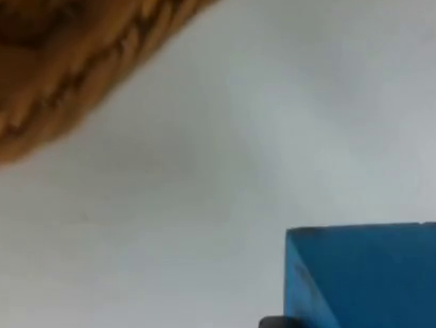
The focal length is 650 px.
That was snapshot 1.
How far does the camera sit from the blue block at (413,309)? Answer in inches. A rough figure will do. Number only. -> 4
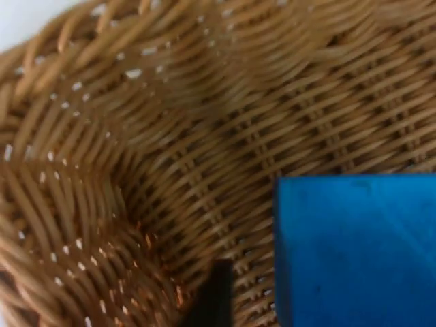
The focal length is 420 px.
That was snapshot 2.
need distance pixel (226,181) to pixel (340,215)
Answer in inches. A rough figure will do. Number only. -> 3
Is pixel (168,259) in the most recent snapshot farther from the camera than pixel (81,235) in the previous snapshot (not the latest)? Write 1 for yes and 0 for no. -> 0
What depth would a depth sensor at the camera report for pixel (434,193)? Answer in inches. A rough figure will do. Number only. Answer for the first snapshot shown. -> 10
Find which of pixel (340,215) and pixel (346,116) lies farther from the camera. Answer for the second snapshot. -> pixel (346,116)
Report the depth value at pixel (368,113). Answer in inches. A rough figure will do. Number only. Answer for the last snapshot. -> 6
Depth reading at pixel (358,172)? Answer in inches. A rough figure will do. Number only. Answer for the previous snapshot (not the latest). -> 10
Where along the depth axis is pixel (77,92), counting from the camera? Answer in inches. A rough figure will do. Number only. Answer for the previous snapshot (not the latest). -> 7
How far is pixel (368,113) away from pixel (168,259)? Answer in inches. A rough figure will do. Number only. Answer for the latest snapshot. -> 4
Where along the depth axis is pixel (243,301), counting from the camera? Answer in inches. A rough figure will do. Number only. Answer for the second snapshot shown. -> 6
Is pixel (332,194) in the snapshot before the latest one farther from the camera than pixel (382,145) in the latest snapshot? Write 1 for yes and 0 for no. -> 1
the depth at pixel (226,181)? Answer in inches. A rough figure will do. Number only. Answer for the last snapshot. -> 6
